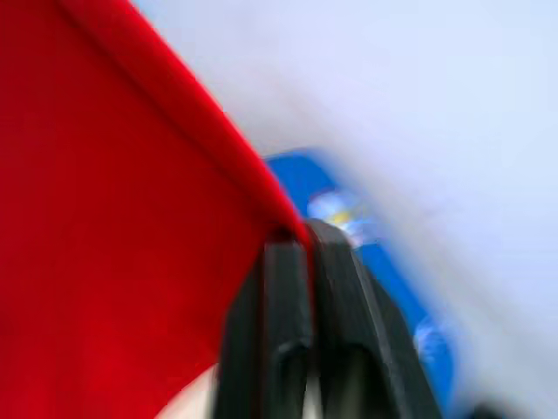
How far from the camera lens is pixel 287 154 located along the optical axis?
18.65 inches

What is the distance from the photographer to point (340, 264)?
69mm

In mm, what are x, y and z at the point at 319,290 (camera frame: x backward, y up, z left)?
(-67, -16, -8)

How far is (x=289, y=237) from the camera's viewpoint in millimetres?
79

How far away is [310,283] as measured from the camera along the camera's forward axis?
0.222ft

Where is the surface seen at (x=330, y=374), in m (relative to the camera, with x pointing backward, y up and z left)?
(-0.062, -0.031, -0.009)

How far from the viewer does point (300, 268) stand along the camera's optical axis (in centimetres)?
6.9

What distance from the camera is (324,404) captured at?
0.07 m

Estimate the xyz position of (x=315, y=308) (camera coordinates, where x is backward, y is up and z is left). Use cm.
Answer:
(-6.6, -1.9, -0.7)

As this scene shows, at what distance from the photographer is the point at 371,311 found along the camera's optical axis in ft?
0.20

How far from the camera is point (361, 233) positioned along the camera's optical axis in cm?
46.9

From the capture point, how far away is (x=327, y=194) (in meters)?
0.47
